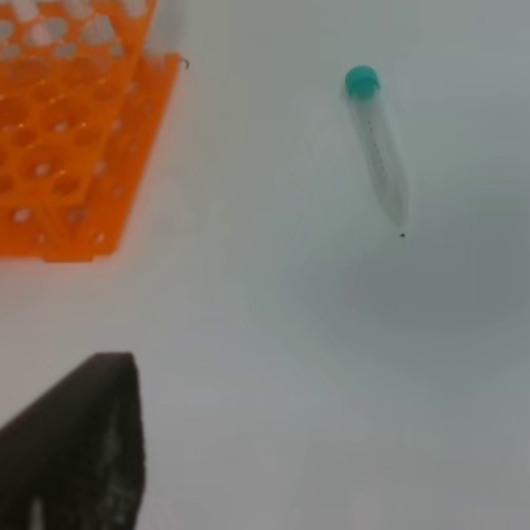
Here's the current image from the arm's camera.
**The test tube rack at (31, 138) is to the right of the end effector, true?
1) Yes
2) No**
2

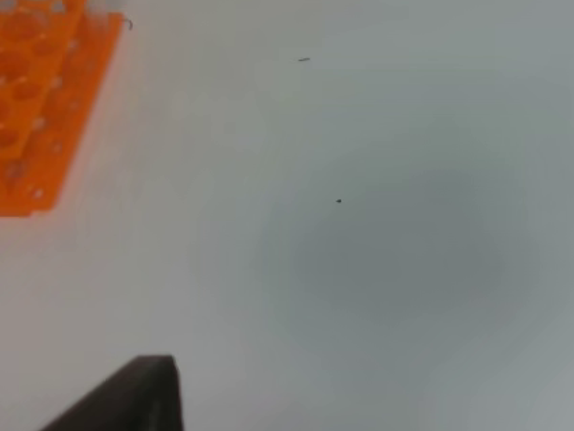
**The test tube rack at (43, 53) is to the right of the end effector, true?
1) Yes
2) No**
2

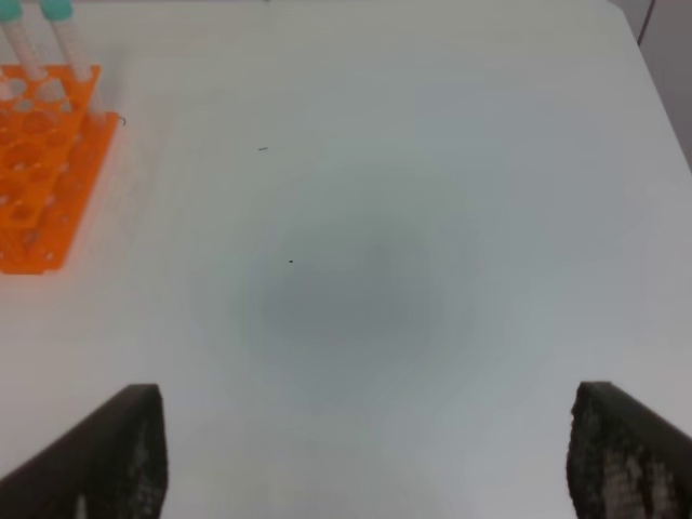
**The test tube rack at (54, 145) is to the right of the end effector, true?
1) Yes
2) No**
2

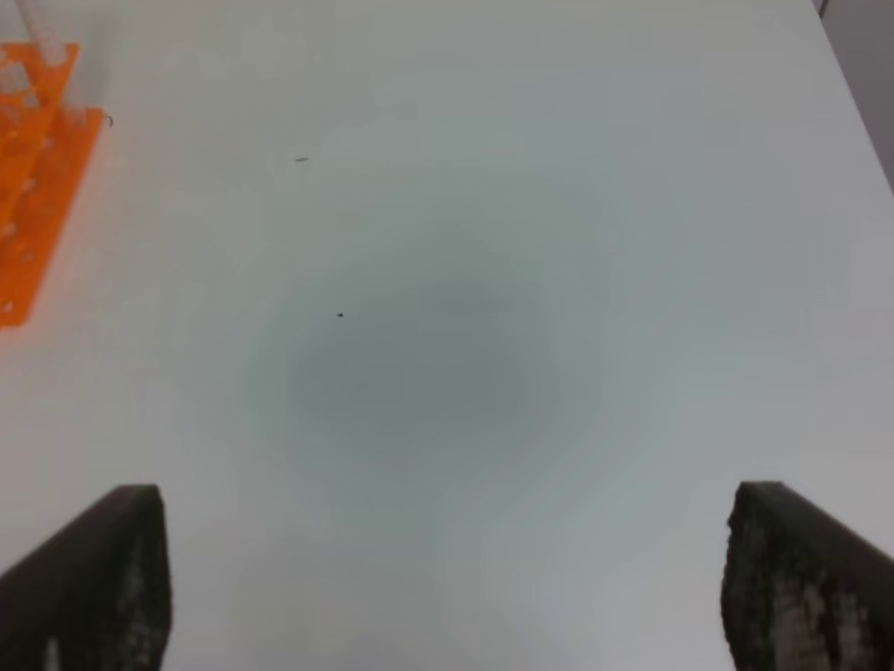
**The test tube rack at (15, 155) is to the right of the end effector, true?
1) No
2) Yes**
1

